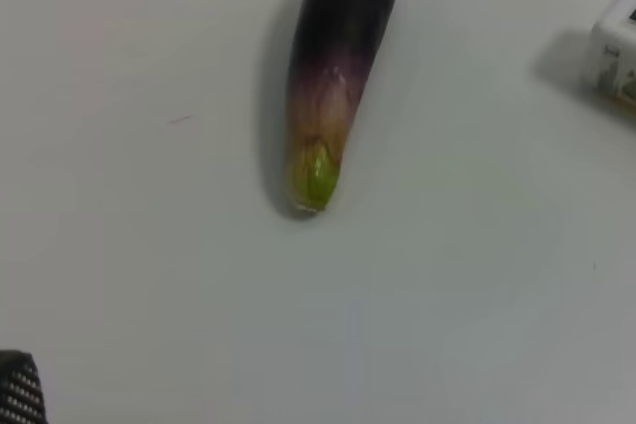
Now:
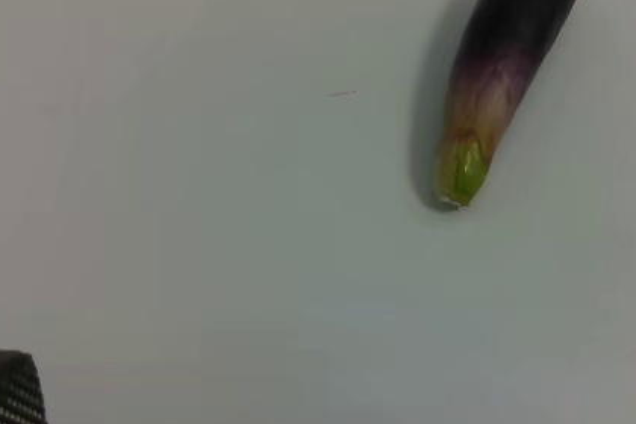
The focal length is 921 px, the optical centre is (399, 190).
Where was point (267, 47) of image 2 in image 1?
[96, 86]
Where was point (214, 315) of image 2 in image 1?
[87, 368]
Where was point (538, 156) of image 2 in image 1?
[386, 149]
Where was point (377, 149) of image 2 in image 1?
[227, 169]
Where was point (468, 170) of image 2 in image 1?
[319, 175]
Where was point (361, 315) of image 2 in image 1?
[238, 337]
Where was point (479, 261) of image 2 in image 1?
[346, 261]
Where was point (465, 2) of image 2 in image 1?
[290, 9]
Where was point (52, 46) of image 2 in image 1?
out of view
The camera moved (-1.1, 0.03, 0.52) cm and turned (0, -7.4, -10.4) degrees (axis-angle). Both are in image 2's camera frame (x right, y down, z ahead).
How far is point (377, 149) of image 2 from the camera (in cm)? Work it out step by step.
Match in image 1: (227, 169)
Lens distortion: small
With the camera's turn undone = (227, 169) rotated by (0, 7.4, 10.4) degrees = (354, 150)
Shift in x = 354 - 377 = -23 px
Pixels from centre = 354 - 399 = -45 px
Depth = (focal length × move right - pixels from centre × move ahead) / shift = (921 × (-1.1) - (-45) × 0.52) / (-23) = (-1013.1 - (-23.4)) / (-23) = -989.7 / (-23) = 43.0 cm
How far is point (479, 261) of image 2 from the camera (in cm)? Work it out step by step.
Match in image 1: (346, 261)
Lens distortion: small
With the camera's turn undone = (346, 261) rotated by (0, 7.4, 10.4) degrees = (453, 261)
Shift in x = 453 - 479 = -26 px
Pixels from centre = 453 - 399 = 54 px
Depth = (focal length × move right - pixels from centre × move ahead) / shift = (921 × (-1.1) - 54 × 0.52) / (-26) = (-1013.1 - 28.08) / (-26) = -1041.18 / (-26) = 40.0 cm
